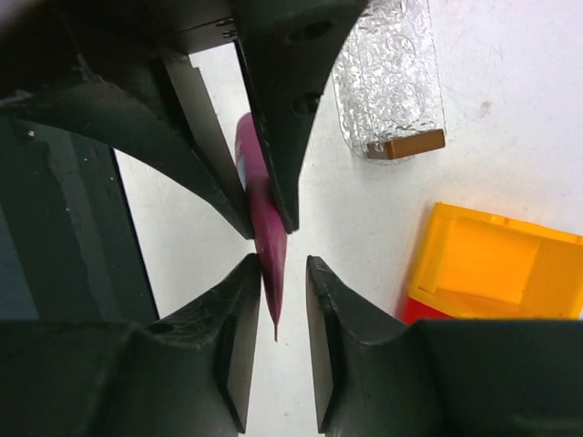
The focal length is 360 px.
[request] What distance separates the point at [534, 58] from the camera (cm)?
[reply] It's roughly 42.5 cm from the lens.
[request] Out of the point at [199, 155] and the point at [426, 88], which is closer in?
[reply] Going with the point at [199, 155].
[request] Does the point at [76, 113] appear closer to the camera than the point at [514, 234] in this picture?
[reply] yep
